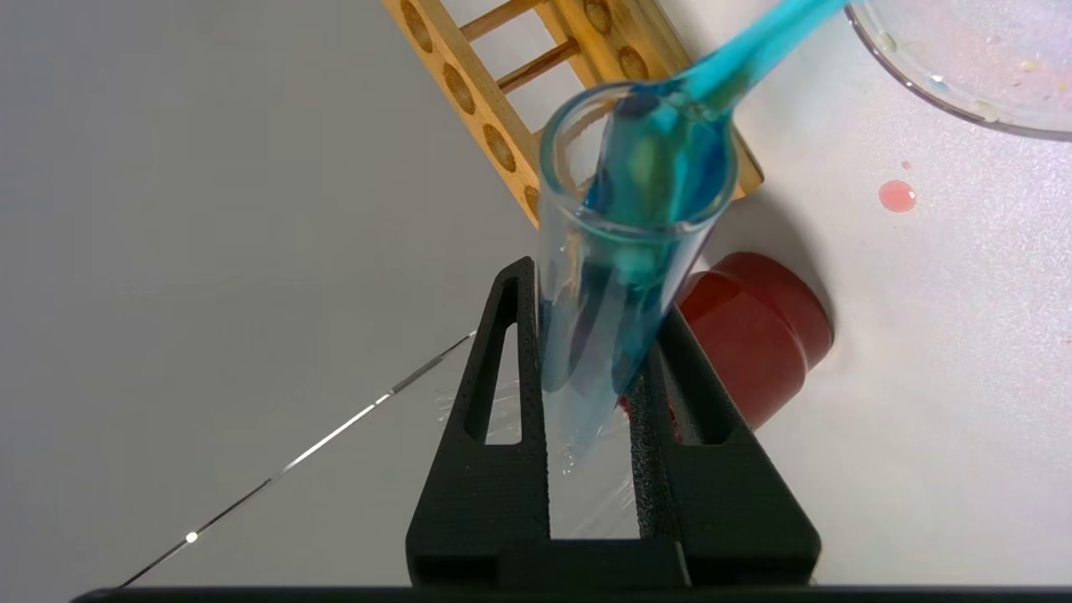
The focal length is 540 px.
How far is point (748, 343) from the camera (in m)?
0.24
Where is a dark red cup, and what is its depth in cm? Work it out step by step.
Position in the image: (753, 335)
Endpoints: (721, 259), (800, 389)
Size in pixels = √((800 − 721)² + (389 − 259)²) = 152 px
True size ≈ 7.3 cm
Distance = focal length × true size / size in pixels = 540 × 7.3 / 152 = 25.9 cm
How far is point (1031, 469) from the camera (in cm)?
21.5
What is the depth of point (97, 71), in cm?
37.0
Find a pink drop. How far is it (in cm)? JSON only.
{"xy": [896, 194], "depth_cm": 18.9}
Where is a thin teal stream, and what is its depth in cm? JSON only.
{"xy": [753, 46], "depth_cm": 19.3}
